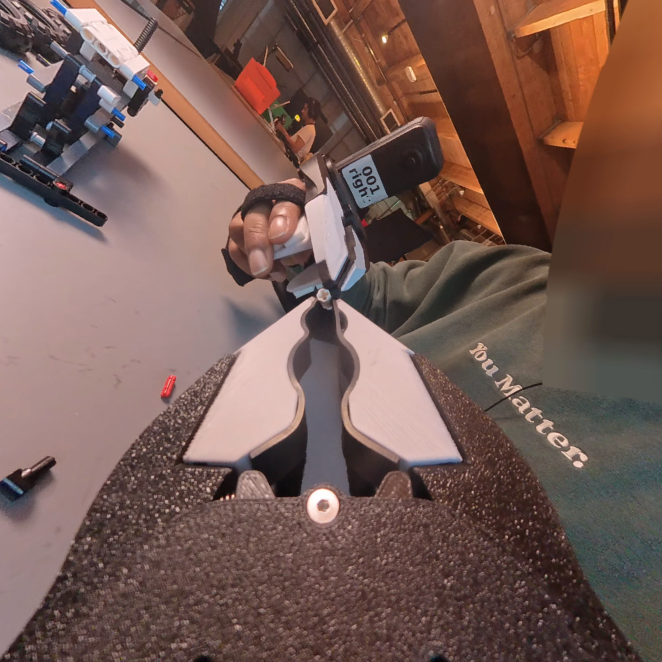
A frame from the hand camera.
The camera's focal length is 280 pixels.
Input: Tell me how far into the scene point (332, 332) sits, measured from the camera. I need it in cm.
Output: 43.6
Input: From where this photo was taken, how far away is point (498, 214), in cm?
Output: 442.2
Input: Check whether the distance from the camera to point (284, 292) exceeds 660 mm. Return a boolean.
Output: False
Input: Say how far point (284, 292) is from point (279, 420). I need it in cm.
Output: 31.9
